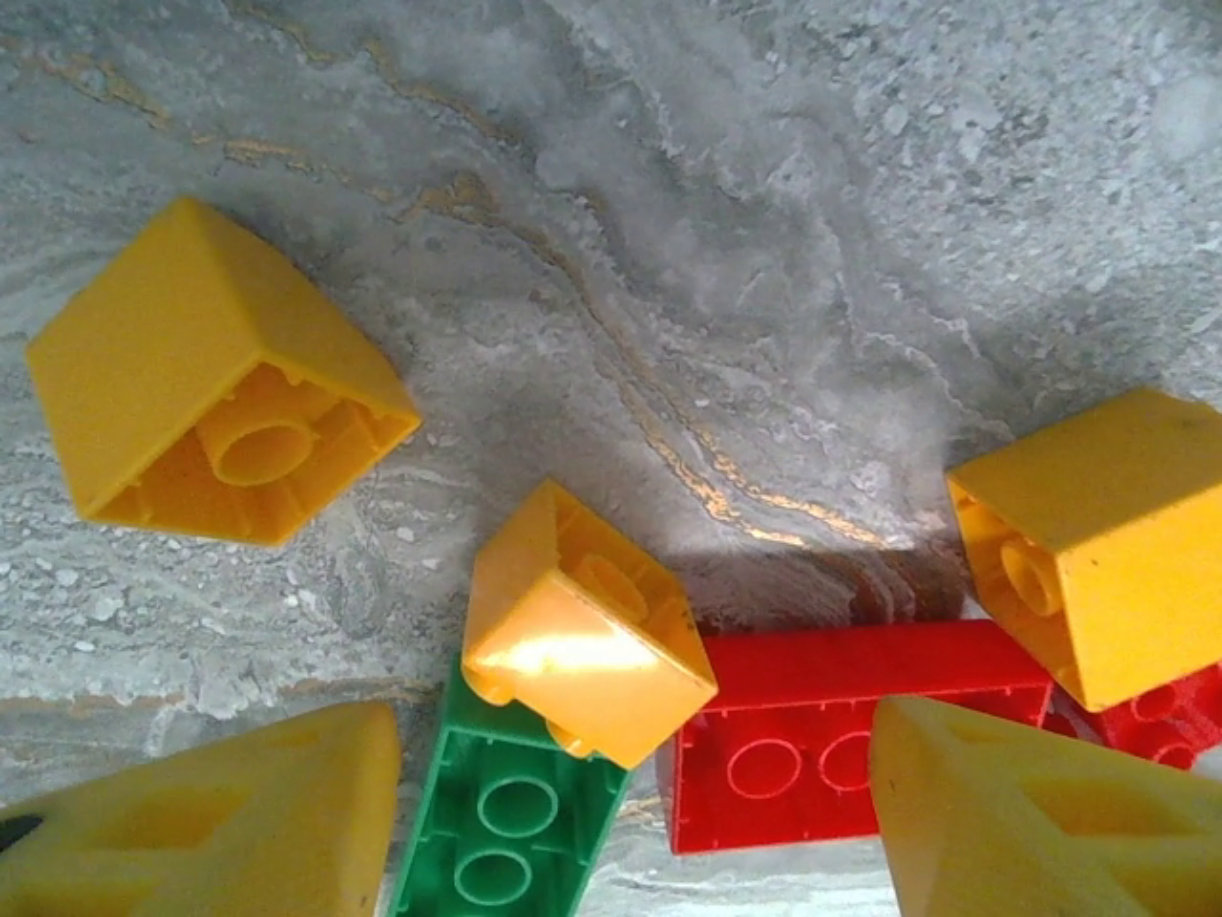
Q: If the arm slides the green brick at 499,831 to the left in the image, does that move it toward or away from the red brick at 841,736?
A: away from
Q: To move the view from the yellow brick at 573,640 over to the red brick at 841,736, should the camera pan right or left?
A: right
